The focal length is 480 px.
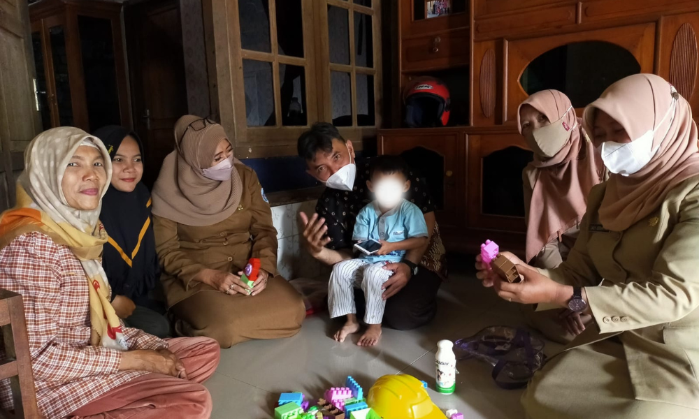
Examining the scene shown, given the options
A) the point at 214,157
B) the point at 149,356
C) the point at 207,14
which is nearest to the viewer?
the point at 149,356

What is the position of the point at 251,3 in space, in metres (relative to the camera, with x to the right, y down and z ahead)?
(-0.57, -1.20, 2.81)

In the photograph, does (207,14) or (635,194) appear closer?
(635,194)

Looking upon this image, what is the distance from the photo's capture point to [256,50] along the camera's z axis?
281 cm

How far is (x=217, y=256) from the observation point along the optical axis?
2.35 meters

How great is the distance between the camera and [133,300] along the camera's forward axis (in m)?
2.17

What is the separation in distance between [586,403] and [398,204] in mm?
1224

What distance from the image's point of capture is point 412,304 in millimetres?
2293

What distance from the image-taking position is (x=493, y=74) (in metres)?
2.96

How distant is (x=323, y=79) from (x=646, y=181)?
2.24 metres

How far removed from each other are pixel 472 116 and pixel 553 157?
942mm

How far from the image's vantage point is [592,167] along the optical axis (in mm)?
2139

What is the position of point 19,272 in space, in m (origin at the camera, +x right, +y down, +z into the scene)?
(-0.91, 0.17, 1.32)

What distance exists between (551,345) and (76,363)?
1820 millimetres

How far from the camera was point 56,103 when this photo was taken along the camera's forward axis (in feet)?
14.4

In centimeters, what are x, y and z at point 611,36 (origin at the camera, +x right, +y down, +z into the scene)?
(141, -93, 258)

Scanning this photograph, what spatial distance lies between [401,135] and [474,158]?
21.7 inches

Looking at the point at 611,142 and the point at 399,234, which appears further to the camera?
the point at 399,234

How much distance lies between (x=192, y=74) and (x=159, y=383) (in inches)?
85.8

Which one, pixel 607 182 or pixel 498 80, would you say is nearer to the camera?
pixel 607 182

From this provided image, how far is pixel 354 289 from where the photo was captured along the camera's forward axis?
2398mm

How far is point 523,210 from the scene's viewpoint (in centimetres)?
292

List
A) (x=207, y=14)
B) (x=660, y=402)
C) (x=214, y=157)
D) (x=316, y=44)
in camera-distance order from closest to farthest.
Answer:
(x=660, y=402) < (x=214, y=157) < (x=207, y=14) < (x=316, y=44)
